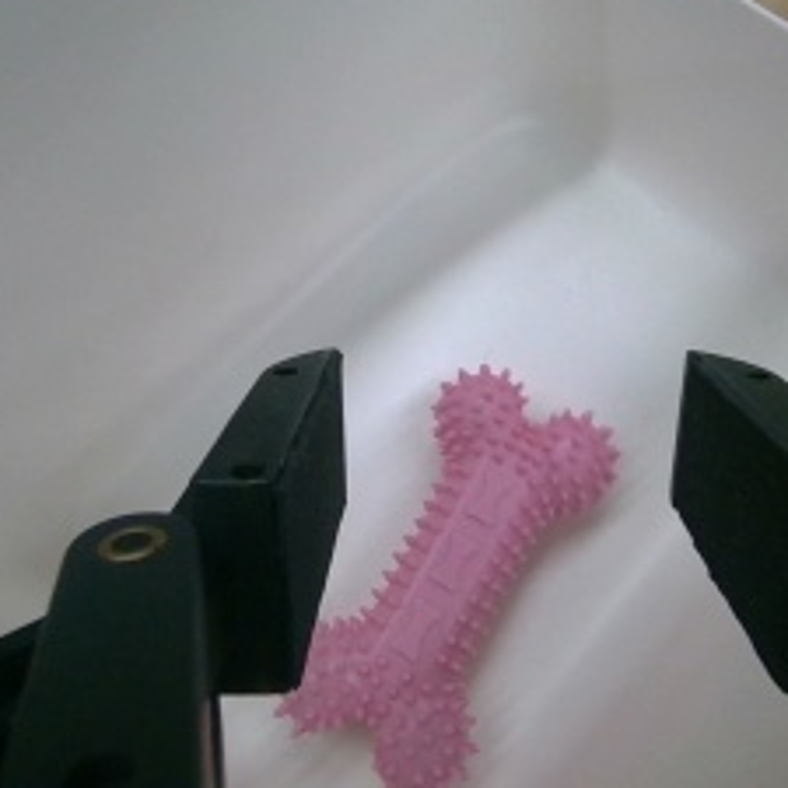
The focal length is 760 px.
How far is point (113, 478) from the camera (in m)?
0.238
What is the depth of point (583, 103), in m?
0.277
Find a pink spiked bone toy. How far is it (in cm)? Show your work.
Position in the image: (527, 471)
Opposite edges: (375, 731), (530, 421)
Apparent size = sqrt((530 - 375)^2 + (731 - 421)^2) = 347 px
Actual size: about 9.4 cm
Distance from the camera = focal length * actual size / apparent size = 760 * 9.4 / 347 = 20.6 cm
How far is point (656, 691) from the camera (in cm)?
22.9
